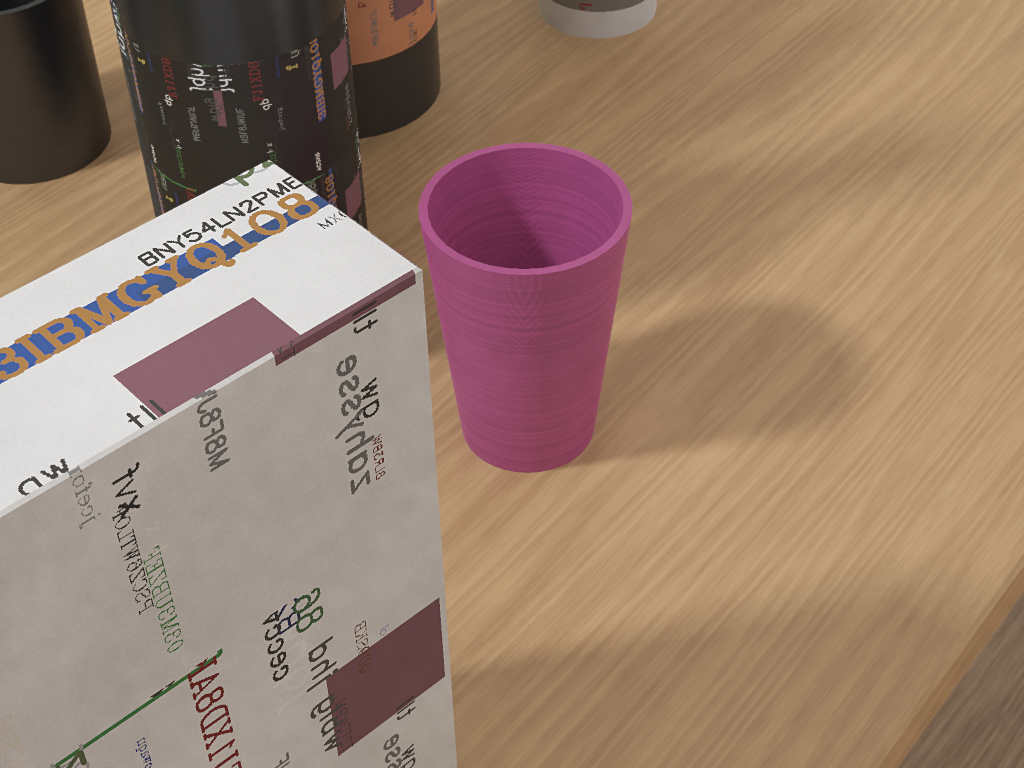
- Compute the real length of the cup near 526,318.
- 4.6 in
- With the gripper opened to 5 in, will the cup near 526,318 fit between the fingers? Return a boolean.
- True
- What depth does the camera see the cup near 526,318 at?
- 21.2 in
